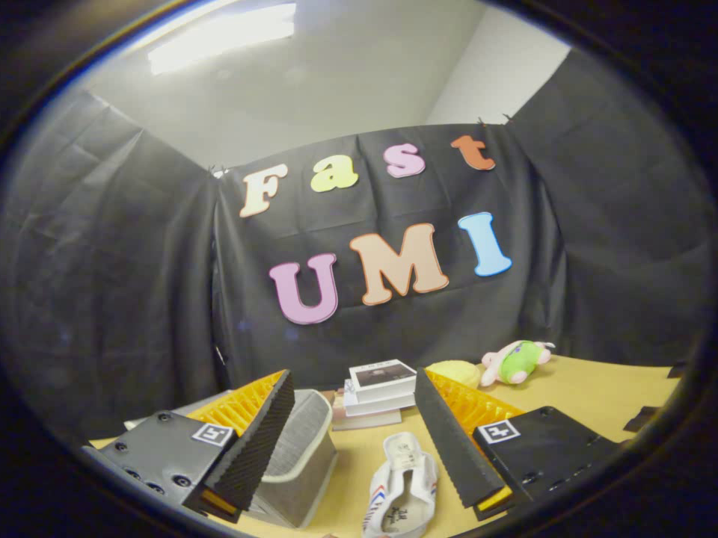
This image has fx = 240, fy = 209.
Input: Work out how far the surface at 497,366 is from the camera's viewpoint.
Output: 0.55m.
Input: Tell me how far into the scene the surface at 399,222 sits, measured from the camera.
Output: 1.08m.
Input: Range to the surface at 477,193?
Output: 1.07m.
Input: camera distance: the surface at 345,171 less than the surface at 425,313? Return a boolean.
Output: False
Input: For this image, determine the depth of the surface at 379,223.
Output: 1.09m.
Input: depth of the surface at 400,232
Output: 1.07m.
